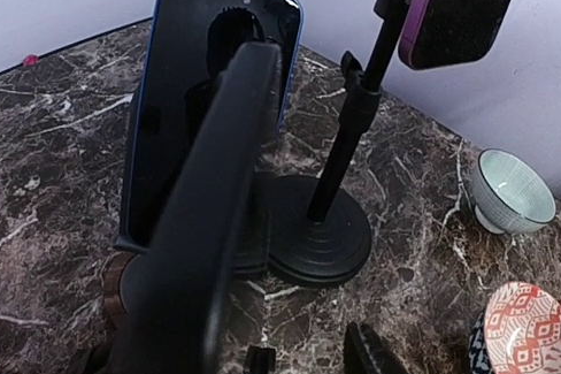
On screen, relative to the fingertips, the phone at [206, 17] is higher.
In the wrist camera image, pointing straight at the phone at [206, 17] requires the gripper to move up.
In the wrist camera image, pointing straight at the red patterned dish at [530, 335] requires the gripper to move down.
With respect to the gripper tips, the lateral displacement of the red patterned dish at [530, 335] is 225mm right.
